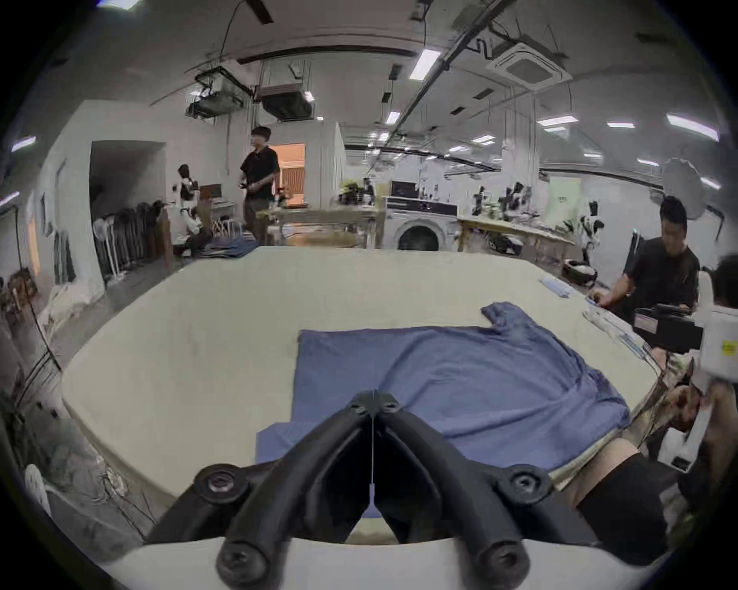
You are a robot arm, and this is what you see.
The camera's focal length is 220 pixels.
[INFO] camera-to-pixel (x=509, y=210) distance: 3793 millimetres.
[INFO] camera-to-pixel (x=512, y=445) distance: 218 millimetres.
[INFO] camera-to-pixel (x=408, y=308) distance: 573 millimetres.
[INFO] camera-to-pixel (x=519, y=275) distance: 939 millimetres.
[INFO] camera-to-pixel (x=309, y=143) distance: 5073 millimetres.
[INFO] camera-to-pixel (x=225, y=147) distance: 4130 millimetres.
